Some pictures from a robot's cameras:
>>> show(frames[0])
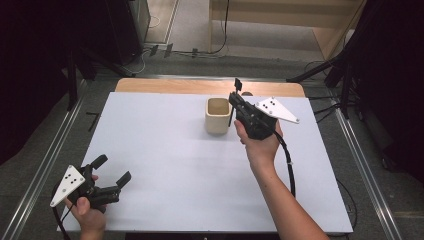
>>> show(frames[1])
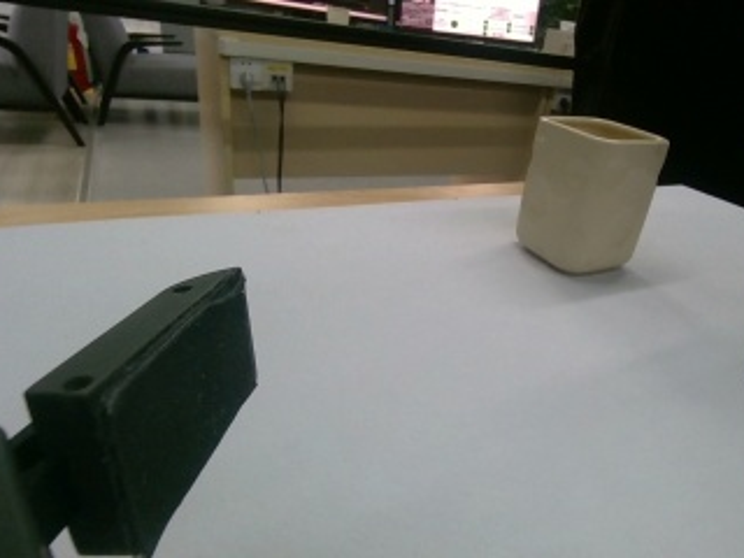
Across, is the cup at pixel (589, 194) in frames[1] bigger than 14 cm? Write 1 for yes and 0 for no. 0
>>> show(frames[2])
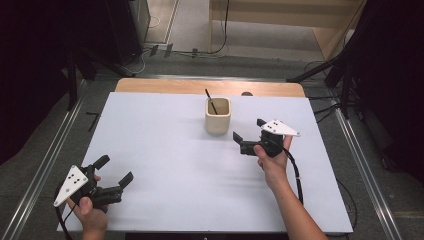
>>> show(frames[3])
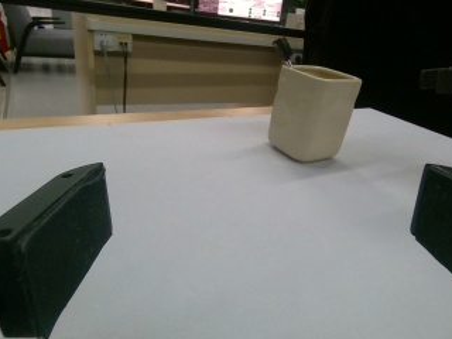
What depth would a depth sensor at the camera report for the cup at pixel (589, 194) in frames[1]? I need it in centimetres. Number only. 36.2
